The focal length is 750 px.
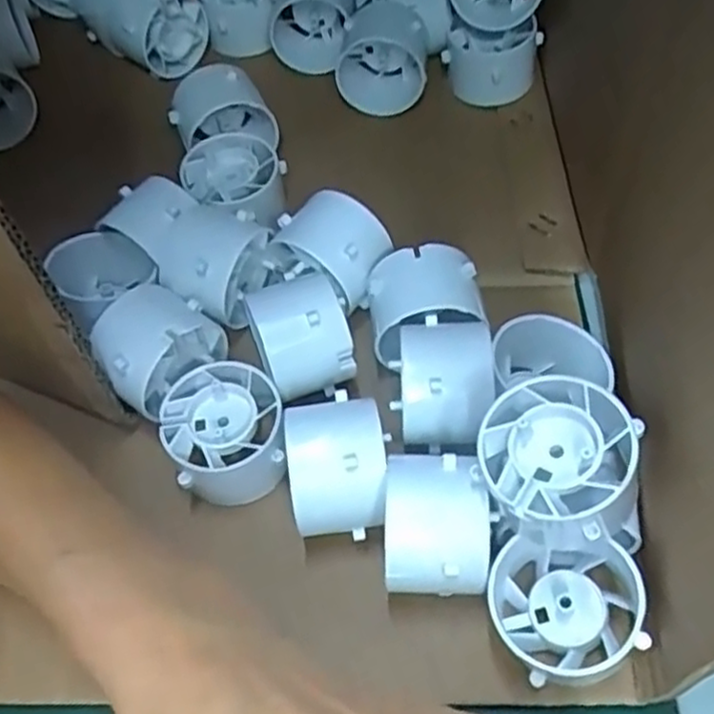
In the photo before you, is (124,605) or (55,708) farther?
(55,708)

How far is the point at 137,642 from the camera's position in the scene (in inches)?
7.73

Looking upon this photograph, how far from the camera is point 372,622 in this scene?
0.937 feet

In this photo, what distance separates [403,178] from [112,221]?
258 millimetres

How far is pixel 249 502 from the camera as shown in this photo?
1.020 ft

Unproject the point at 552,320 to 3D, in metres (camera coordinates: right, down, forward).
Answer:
(0.079, -0.015, 0.304)

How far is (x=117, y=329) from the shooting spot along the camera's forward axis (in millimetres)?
306

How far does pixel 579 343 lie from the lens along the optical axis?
303mm

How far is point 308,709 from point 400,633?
0.343ft

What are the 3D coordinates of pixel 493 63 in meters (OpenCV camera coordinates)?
(0.073, -0.158, 0.403)

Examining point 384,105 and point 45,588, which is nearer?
point 45,588

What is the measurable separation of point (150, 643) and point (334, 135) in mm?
378

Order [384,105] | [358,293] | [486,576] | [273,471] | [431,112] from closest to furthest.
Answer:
[486,576] < [273,471] < [358,293] < [384,105] < [431,112]

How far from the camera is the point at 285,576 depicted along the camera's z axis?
29.6cm

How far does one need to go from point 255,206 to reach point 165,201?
45 mm

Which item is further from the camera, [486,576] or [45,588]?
[486,576]

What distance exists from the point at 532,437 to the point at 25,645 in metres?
0.204

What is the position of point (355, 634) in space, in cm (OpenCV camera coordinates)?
(-0.1, 10.5, 28.4)

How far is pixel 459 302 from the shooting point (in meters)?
0.302

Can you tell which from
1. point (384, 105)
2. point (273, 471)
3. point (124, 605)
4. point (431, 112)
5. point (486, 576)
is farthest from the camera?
point (431, 112)

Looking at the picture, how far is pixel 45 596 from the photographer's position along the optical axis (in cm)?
21.6

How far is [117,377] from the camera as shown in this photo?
300 mm

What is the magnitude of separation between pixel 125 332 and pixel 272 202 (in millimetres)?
106
